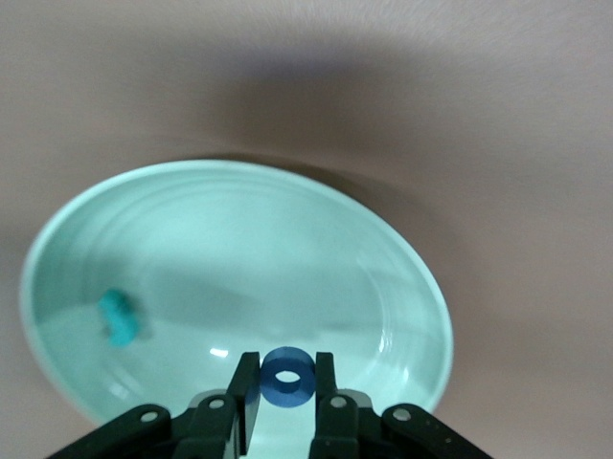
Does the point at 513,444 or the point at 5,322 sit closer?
the point at 5,322

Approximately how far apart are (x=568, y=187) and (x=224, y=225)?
148mm

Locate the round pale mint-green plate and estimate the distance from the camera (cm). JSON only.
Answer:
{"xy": [402, 288], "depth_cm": 17.0}

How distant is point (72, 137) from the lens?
6.12 inches

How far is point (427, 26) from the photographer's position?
129 millimetres

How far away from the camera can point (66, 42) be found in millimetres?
138

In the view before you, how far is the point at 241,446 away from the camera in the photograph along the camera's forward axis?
0.12m

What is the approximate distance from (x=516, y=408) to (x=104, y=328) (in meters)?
0.24

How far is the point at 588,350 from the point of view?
19.7cm

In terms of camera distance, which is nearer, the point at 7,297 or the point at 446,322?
the point at 446,322

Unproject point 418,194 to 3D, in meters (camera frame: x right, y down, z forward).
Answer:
(0.047, -0.017, 0.160)

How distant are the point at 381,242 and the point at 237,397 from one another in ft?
0.27

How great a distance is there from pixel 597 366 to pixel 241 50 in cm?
24.0

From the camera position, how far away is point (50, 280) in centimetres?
16.8

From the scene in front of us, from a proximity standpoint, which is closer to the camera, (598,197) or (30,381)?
(598,197)

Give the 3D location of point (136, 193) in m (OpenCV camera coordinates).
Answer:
(-0.070, -0.016, 0.149)

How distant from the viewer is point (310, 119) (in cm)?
14.7

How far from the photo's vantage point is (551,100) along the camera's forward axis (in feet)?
0.46
